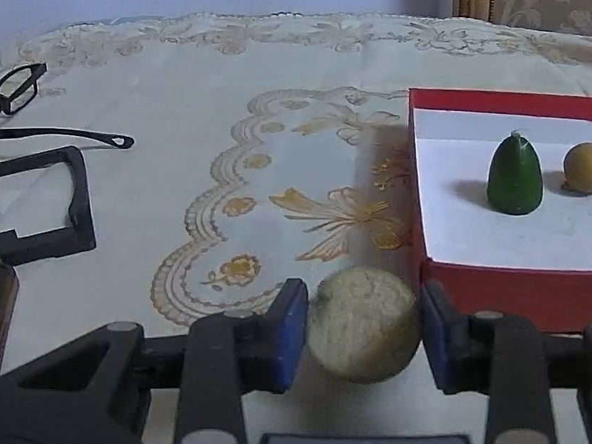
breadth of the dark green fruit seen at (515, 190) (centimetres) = 3
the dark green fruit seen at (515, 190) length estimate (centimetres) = 4
